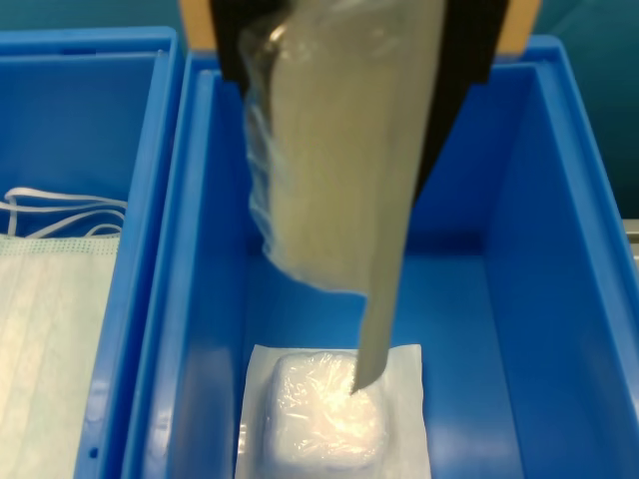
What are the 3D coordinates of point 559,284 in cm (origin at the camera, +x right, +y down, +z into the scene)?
(8.6, 1.7, 22.4)

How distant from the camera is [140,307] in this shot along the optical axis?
0.191m

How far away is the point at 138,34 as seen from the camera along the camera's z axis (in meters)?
0.243

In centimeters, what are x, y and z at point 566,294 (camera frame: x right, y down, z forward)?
(8.6, 2.0, 21.8)

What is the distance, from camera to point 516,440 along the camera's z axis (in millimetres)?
274

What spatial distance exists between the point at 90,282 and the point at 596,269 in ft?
0.746

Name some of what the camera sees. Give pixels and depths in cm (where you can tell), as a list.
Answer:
- bin (559,298): 22.5 cm
- cotton packet (340,170)

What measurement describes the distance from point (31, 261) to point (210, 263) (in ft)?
0.437

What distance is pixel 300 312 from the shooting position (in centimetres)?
31.0

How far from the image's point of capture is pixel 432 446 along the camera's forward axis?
0.892ft

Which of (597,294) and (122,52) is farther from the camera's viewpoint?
(122,52)

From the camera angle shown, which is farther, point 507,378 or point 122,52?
point 507,378

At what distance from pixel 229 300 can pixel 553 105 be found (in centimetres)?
15.1

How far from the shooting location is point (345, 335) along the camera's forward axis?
0.303 m

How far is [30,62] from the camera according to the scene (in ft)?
0.798

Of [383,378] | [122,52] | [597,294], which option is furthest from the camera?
[383,378]

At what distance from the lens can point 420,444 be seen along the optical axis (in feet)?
0.868

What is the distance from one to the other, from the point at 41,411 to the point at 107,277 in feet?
0.224
